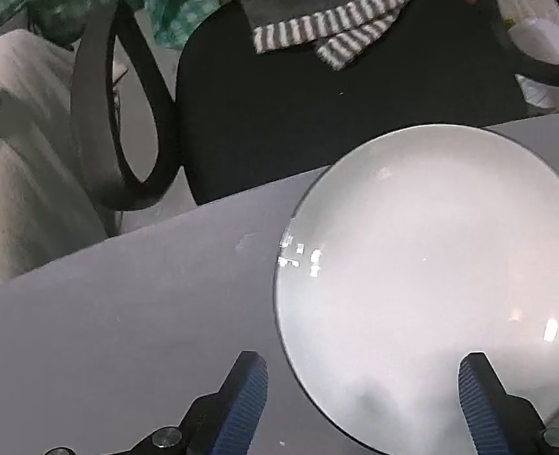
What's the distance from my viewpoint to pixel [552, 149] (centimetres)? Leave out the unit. 21.6
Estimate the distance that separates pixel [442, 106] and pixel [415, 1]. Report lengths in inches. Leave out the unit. 6.9
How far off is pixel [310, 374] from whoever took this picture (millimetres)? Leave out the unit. 168
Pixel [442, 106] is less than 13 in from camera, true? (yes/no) No.
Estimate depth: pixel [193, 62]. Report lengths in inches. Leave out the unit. 20.1
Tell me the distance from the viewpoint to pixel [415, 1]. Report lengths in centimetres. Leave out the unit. 47.8
